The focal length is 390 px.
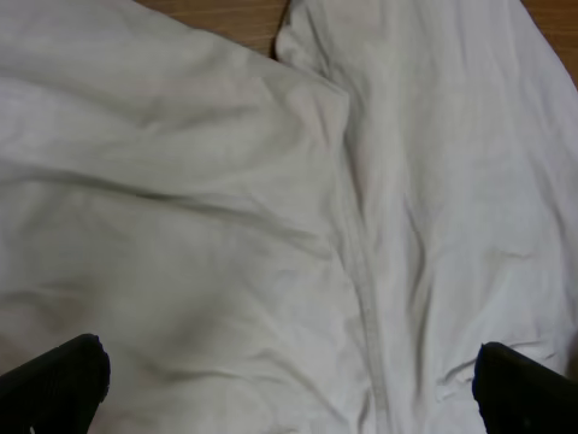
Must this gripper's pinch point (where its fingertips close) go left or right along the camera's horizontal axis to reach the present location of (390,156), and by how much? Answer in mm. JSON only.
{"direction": "right", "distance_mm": 89}

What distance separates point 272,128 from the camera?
313mm

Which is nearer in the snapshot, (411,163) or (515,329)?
(411,163)

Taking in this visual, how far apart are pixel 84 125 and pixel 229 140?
10.3 centimetres

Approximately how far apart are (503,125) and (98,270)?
14.74 inches

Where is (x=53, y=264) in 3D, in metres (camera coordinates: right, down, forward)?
(-0.162, 0.033, 0.268)

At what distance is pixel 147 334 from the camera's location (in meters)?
0.292

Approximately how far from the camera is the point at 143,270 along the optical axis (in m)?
0.290

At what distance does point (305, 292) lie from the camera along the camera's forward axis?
323 mm

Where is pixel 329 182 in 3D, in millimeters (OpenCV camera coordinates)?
(34, -29, 326)

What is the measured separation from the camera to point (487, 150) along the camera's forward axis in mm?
365

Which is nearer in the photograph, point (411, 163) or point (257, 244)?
point (257, 244)

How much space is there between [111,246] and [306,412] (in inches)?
8.12

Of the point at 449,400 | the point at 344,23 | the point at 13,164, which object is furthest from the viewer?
the point at 449,400

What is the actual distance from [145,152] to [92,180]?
42mm

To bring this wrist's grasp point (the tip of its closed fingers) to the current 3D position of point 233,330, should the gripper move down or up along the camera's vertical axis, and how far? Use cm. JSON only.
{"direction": "down", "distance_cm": 5.6}

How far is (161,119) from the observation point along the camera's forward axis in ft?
0.956

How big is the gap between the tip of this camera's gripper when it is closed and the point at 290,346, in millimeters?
237

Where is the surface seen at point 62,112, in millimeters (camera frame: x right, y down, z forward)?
(-160, -73, 274)

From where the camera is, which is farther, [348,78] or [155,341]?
[348,78]

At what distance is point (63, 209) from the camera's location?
27.5 cm

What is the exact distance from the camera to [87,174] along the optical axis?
0.279 meters

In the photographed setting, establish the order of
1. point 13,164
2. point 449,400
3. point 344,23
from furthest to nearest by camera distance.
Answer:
point 449,400, point 344,23, point 13,164

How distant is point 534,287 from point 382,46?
0.275 meters

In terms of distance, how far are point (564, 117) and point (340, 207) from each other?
0.258 m

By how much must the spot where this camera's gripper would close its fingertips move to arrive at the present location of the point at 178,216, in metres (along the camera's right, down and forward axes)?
(-0.083, -0.034, 0.201)

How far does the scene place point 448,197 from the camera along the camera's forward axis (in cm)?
35.5
